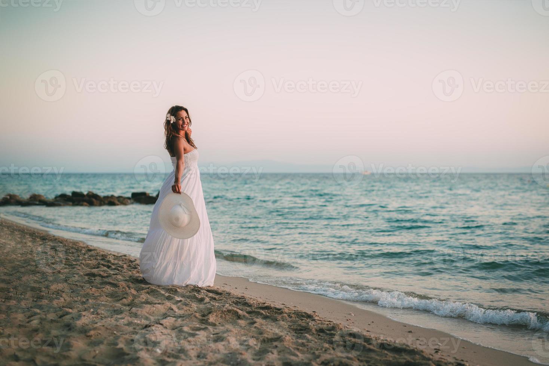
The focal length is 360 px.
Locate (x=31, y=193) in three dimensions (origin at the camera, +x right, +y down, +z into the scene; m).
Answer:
(-24.71, 1.05, 36.78)

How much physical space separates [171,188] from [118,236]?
8301 millimetres

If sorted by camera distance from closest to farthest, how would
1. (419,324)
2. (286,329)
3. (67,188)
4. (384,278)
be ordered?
(286,329), (419,324), (384,278), (67,188)

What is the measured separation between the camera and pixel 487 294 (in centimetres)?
690

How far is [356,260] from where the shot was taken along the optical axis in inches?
380

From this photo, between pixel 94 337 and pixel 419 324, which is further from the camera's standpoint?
pixel 419 324

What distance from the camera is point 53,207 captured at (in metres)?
24.2

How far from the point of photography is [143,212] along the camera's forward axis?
2133 centimetres

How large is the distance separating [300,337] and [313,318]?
2.32 ft

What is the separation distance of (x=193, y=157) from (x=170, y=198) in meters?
0.73

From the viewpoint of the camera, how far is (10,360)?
3.16 m

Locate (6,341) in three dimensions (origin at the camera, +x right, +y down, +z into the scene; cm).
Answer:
(-257, 152, 346)

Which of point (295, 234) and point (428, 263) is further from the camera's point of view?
point (295, 234)

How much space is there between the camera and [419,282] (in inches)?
300

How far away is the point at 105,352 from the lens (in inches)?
133

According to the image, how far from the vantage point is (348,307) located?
19.5 ft

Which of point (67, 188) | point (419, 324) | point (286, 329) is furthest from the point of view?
point (67, 188)

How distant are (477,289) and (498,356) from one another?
3.21 metres

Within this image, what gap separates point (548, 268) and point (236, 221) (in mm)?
12313

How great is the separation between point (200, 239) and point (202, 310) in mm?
1308

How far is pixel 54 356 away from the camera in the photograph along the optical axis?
324 centimetres

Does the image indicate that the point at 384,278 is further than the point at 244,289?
Yes

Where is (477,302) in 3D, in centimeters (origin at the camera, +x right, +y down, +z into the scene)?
(357, 211, 638)
